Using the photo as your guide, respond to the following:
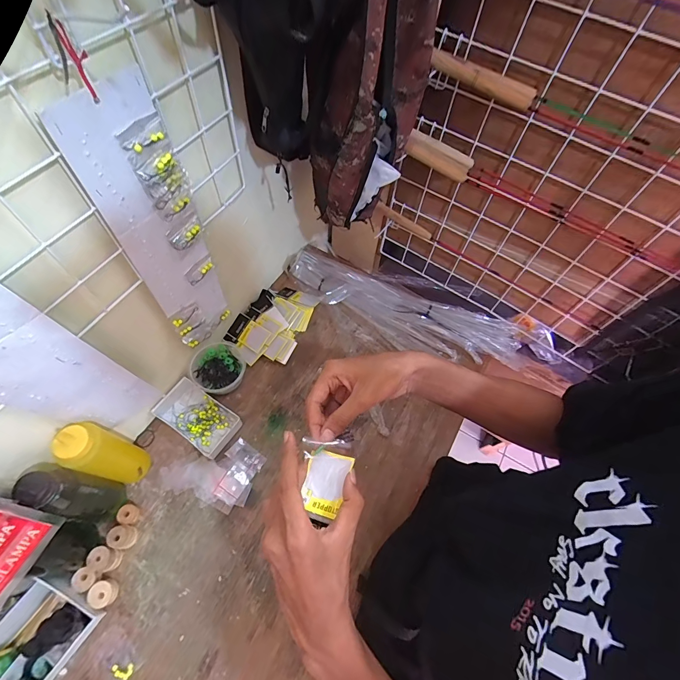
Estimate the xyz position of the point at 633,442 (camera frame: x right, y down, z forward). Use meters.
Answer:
(0.230, 0.081, 0.284)

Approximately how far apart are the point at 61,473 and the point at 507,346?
0.78 m

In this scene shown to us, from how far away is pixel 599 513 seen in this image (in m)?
0.27

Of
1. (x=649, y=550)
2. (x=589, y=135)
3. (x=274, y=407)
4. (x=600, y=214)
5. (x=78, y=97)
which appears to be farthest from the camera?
(x=274, y=407)

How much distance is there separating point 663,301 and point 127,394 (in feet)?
2.66

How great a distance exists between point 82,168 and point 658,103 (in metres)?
0.63

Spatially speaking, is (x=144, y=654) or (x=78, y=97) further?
(x=144, y=654)

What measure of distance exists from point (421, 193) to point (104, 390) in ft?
2.03

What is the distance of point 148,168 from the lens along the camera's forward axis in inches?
14.71

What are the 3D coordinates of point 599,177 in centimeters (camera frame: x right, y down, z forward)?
(36.6, -22.9, 51.2)

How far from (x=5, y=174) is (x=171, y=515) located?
518mm

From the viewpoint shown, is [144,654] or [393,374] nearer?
[393,374]

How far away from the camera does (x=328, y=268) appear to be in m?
0.78

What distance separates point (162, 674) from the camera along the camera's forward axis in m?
0.50

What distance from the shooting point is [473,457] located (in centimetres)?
63.1

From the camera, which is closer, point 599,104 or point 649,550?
point 649,550

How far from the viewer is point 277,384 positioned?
2.350 feet

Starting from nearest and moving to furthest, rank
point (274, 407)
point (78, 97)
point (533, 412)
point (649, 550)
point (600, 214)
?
point (649, 550), point (78, 97), point (533, 412), point (600, 214), point (274, 407)

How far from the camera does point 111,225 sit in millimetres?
385

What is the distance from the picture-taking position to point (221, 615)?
54.0cm

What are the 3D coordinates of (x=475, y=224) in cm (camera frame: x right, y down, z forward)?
(25.6, -21.8, 68.6)

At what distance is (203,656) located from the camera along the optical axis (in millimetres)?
518

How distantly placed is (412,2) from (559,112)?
8.79 inches
